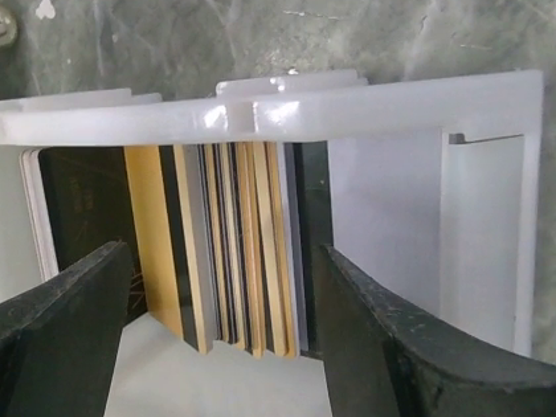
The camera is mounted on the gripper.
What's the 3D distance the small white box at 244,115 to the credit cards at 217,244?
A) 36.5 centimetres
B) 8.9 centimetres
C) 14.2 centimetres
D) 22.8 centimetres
B)
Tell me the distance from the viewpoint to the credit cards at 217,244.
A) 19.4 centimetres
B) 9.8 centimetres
A)
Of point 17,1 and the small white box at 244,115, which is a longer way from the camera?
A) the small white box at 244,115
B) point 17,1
B)
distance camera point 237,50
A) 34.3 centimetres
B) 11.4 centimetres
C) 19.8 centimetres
C)
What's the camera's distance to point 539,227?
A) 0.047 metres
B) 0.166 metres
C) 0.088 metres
B)
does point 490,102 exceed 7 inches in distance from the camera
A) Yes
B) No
B)
